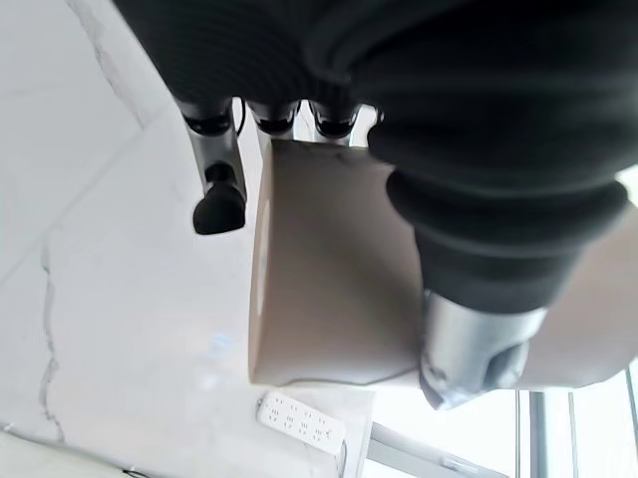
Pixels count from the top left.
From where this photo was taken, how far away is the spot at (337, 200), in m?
0.093
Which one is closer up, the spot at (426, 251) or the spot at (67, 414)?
spot at (426, 251)
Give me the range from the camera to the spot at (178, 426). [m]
0.601
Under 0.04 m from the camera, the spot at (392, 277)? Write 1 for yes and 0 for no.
0
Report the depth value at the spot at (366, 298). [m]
0.090
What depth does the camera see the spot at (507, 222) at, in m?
0.055
